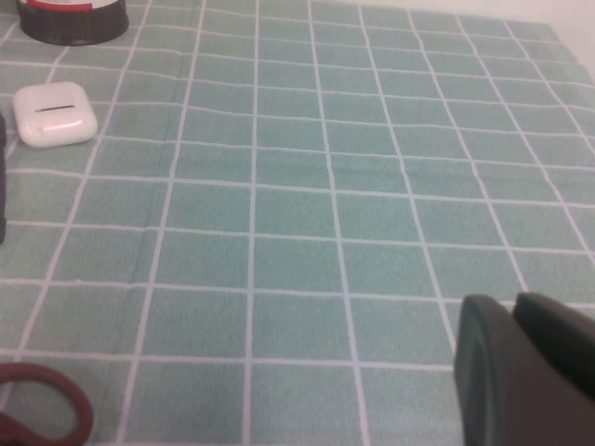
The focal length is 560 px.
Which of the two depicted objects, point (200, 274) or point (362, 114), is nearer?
point (200, 274)

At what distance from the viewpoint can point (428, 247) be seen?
1.182ft

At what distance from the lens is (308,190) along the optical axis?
1.283ft

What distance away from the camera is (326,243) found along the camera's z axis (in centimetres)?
35.2

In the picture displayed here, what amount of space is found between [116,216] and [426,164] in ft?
0.75

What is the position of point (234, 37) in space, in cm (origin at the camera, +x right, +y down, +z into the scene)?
(-6.2, -19.9, 57.2)

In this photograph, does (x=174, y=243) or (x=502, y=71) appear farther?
(x=502, y=71)

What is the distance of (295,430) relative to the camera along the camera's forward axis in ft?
0.84

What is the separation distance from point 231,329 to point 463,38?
1.572ft

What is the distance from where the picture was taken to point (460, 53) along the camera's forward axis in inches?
23.42

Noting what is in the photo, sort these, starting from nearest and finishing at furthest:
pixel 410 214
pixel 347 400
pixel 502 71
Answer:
pixel 347 400 → pixel 410 214 → pixel 502 71

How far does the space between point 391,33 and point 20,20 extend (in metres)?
0.37

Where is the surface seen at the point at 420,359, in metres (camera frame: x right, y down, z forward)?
(0.065, 0.064, 0.293)

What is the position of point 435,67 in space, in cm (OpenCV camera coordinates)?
(13.9, -16.7, 56.3)

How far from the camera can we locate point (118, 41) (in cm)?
53.6

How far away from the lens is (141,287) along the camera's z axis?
0.31 metres

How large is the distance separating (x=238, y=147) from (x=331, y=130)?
8.0 centimetres

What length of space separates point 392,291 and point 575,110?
0.32m

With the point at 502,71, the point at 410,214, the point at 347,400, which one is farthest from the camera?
the point at 502,71

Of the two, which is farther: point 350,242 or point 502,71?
point 502,71

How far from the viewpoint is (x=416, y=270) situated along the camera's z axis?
1.125ft

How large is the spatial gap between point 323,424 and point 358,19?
1.664ft

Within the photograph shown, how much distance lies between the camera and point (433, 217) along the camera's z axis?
0.38m
